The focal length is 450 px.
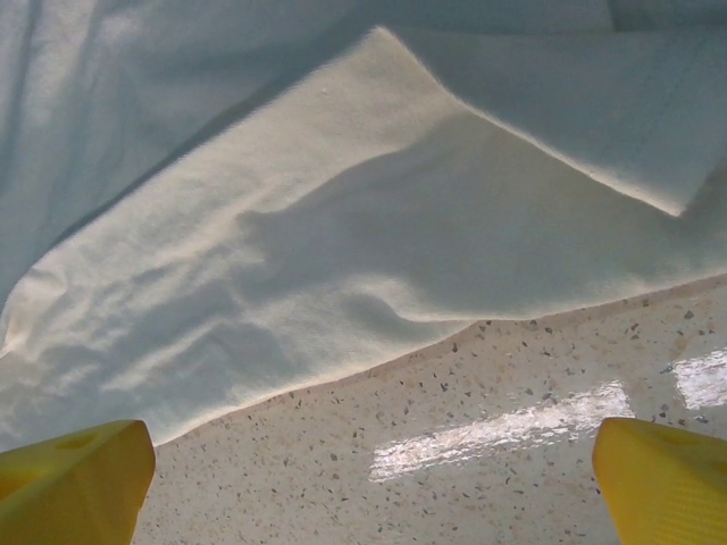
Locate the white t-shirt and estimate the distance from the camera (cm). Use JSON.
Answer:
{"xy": [284, 227], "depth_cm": 17.9}

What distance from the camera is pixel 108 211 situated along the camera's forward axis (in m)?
0.223

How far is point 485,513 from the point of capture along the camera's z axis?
6.80 inches

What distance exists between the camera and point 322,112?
15.0 cm

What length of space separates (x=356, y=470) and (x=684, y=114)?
6.82 inches

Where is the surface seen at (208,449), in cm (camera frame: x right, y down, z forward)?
(-8.4, 9.2, 23.6)

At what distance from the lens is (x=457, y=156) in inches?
5.78

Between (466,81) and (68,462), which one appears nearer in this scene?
(68,462)

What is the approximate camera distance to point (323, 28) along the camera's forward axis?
156 millimetres

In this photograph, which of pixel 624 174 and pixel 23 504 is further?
pixel 624 174

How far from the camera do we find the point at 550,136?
0.108m

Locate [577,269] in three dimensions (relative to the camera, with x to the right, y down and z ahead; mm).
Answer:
(66, -2, 138)

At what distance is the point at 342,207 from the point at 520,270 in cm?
6.8

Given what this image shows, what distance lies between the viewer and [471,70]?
0.120 m

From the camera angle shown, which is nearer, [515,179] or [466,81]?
[466,81]

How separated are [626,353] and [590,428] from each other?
0.029 meters

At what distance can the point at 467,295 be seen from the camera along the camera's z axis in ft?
0.451

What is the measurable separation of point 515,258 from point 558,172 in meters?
0.030
